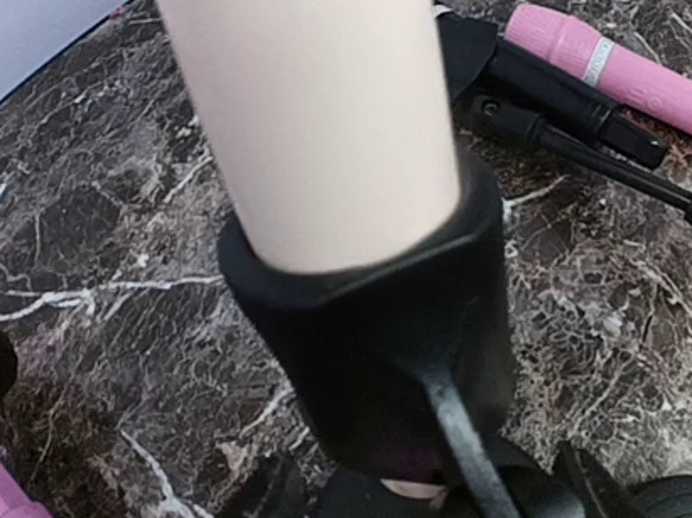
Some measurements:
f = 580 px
[request] In the image, to point at the pink microphone @ 564,41, up or down for the end effector?
[reply] Up, in the image.
[request] Give the along-axis distance from the fingertip plane to the pink microphone @ 564,41. Give it in cm. A rough figure will do.
[reply] Around 30 centimeters forward.
[request] Right or left: which way to slide the gripper toward the pink microphone @ 564,41?
[reply] The answer is right.
